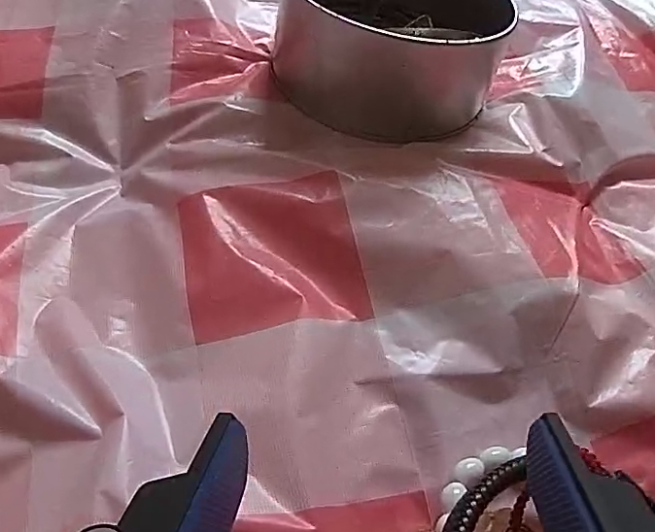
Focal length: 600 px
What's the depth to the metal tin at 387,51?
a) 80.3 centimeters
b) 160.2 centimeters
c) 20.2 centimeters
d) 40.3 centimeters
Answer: c
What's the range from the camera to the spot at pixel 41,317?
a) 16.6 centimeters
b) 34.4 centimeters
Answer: a
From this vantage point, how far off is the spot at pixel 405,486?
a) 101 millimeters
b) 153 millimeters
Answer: b
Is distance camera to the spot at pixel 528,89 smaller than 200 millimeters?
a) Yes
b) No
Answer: b
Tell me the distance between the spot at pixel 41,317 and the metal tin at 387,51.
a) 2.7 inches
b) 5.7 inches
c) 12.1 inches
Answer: b
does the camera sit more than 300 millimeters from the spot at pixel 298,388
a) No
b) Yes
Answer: a
